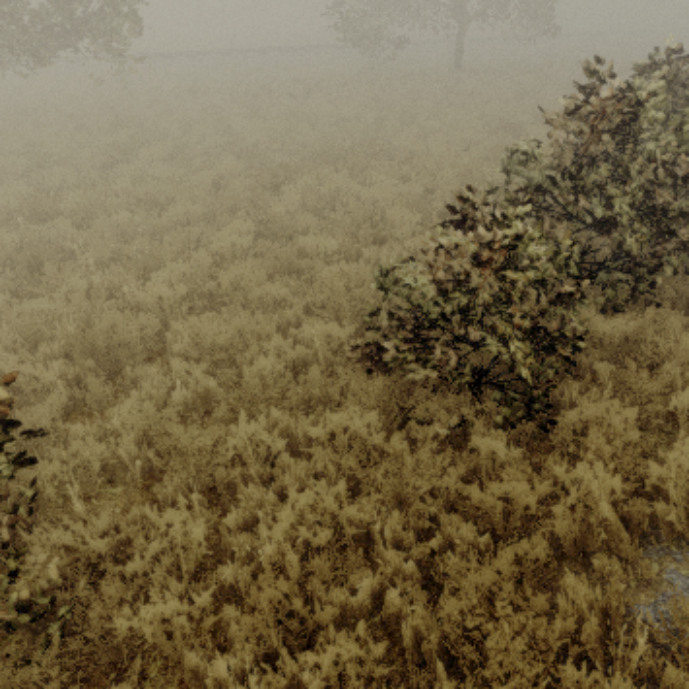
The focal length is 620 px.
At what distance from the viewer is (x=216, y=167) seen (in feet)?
47.7

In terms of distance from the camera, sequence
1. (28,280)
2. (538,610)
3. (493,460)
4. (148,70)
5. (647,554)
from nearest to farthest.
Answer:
1. (538,610)
2. (647,554)
3. (493,460)
4. (28,280)
5. (148,70)

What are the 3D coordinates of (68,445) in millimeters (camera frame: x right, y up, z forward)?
(-2486, -923, 6057)

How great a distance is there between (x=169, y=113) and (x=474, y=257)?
19413 millimetres

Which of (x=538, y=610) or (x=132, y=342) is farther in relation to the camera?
(x=132, y=342)

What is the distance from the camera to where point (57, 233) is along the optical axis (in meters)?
11.0

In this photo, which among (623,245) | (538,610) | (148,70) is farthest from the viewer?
(148,70)

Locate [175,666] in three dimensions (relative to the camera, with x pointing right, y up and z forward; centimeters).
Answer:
(-105, -207, 417)

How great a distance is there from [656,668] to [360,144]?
1466 cm

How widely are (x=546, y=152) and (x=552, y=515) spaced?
15.3ft

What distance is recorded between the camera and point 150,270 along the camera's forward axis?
919 cm

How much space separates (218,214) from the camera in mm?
11295

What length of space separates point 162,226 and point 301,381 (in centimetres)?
556

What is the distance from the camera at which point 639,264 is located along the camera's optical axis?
6.75m

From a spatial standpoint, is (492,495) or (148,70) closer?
(492,495)

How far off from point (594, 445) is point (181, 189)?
9657 millimetres

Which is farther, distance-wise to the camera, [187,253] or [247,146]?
[247,146]

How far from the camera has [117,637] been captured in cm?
413

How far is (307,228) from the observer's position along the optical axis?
11.4m

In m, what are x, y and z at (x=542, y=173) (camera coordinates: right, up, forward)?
(2.40, 2.06, 7.21)

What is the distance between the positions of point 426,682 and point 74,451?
137 inches

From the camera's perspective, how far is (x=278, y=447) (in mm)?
5479

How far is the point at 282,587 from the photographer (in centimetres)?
396
